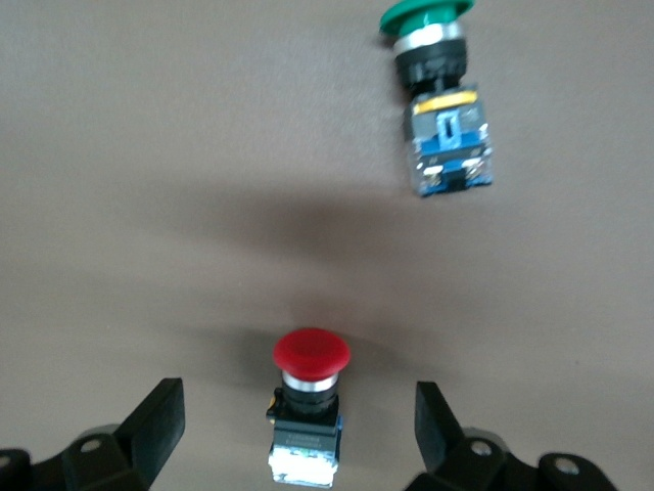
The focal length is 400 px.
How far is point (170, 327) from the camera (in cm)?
22.4
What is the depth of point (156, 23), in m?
0.188
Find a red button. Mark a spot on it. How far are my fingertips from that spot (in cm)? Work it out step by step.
Where the fingertips would meet: at (303, 391), depth ≈ 16.4 cm
Red button: at (312, 353), depth ≈ 19.6 cm
Ahead = object depth - fingertip depth = 19.6 - 16.4 = 3.2 cm
Right of the fingertips ≈ 0.2 cm
Down from the fingertips ≈ -0.7 cm
Straight-line distance = sqrt(ahead^2 + right^2 + down^2) = sqrt(3.2^2 + 0.2^2 + (-0.7)^2) = 3.3 cm
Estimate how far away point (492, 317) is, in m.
0.207
